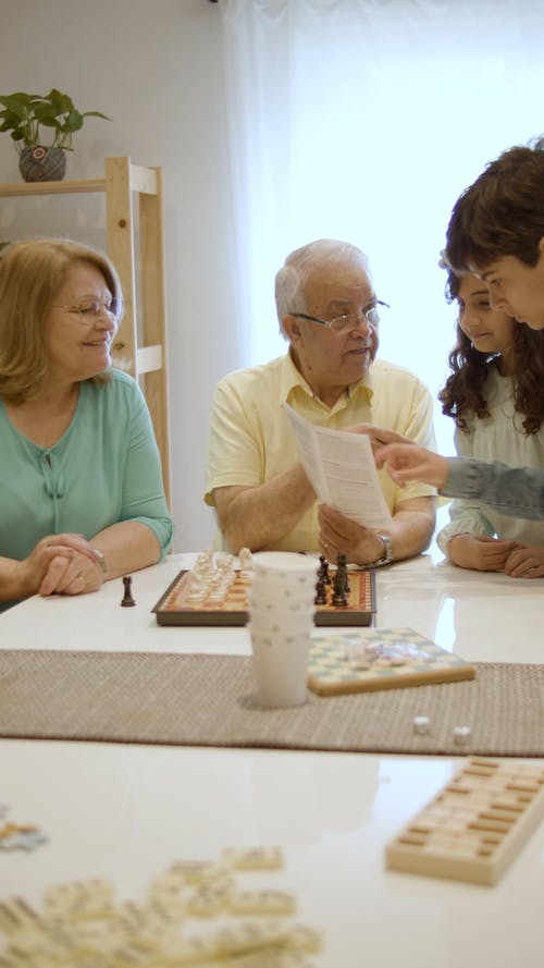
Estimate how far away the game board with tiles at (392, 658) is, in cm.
160.0
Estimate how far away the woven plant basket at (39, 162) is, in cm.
423.8
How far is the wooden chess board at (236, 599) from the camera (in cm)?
194.9
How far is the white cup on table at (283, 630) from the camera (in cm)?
144.0
